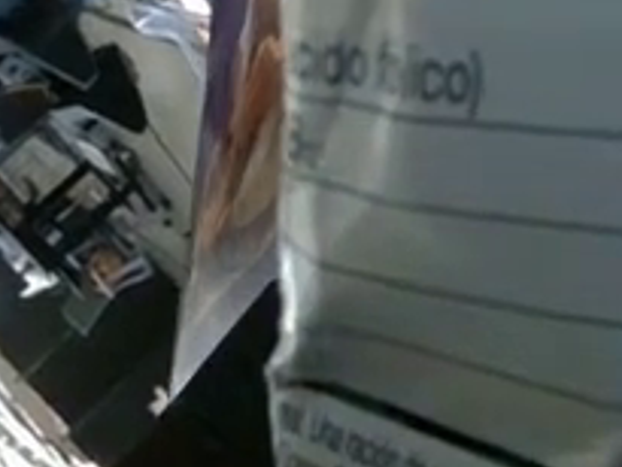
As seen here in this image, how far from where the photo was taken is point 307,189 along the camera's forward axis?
0.068 metres

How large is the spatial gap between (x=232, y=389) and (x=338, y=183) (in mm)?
21

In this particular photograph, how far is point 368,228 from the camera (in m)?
0.066

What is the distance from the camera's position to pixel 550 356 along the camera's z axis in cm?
6.3

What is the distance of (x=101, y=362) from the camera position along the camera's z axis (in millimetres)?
5529

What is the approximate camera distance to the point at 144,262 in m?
5.867

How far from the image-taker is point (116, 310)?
5.655 meters

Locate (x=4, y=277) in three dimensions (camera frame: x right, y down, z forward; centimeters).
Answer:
(-168.6, 23.9, 533.0)

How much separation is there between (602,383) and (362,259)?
0.66 inches

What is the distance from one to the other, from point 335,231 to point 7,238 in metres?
5.601

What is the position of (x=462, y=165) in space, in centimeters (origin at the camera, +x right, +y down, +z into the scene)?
(0.9, -0.4, 6.3)

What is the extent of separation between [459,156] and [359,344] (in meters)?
0.014

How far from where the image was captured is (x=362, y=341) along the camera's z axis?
67mm

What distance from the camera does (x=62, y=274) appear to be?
553.4 cm

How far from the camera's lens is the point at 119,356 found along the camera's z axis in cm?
559.2

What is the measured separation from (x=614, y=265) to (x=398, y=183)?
1.4 cm

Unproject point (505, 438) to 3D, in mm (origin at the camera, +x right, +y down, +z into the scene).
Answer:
(12, 13, 64)
